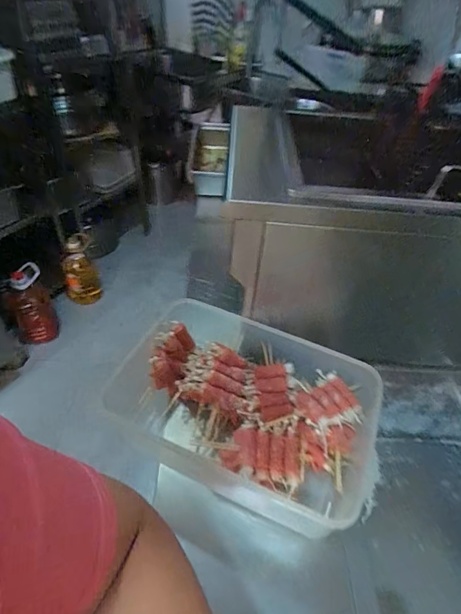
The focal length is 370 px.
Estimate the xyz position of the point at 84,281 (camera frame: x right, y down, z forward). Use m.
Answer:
(-0.669, -0.116, 1.676)

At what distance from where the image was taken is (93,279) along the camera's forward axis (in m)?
1.69

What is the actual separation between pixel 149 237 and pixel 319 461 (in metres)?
1.74

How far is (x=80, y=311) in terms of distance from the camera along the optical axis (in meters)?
1.85

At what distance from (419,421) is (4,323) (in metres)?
1.43

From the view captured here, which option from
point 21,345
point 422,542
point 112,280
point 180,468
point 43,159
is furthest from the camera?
point 112,280

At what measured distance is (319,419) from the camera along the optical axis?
18.04 inches

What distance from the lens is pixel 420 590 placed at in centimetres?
62.6

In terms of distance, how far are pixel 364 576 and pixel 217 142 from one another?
3.649ft

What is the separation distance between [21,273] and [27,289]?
0.07m

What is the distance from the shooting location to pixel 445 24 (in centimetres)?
102.5

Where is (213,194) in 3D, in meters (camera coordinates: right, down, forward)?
(-0.044, -0.292, 0.952)

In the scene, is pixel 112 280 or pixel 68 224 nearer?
pixel 68 224

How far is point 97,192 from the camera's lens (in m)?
1.80

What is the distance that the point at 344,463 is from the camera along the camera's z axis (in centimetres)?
48.5

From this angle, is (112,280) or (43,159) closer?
(43,159)

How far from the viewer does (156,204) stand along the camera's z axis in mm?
1981

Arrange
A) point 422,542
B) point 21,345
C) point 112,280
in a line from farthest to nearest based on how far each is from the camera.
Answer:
1. point 112,280
2. point 21,345
3. point 422,542

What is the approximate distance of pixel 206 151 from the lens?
114.3 cm

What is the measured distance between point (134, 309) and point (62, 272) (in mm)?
427

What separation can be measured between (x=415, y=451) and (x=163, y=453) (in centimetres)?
57.1

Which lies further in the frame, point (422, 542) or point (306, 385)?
point (422, 542)

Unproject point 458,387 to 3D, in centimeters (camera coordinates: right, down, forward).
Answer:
(40.7, 14.4, 65.4)
